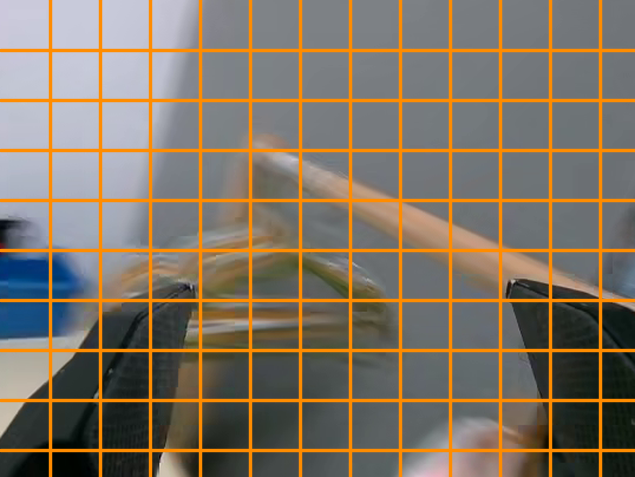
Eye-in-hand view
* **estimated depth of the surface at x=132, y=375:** 68 mm.
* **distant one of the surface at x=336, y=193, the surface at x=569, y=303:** The surface at x=336, y=193.
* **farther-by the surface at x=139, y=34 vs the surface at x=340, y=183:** 483 mm.
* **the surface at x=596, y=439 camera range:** 72 mm.
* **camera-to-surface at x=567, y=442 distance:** 81 mm.
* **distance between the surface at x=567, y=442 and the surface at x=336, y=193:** 290 mm.
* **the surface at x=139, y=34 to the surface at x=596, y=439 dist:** 946 mm.
